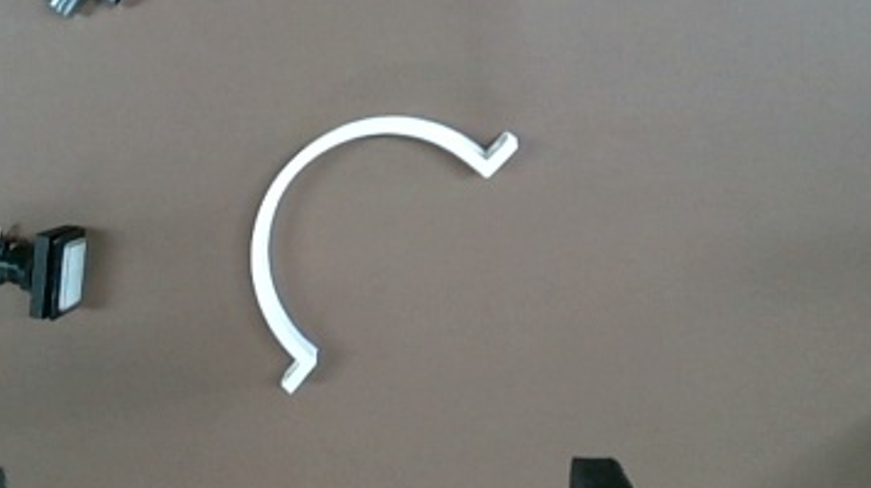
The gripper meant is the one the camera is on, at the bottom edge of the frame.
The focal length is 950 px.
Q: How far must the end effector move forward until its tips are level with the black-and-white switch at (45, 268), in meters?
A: Roughly 0.379m.
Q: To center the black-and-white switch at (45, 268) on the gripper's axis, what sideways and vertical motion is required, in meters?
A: Left 0.168m, down 0.055m.
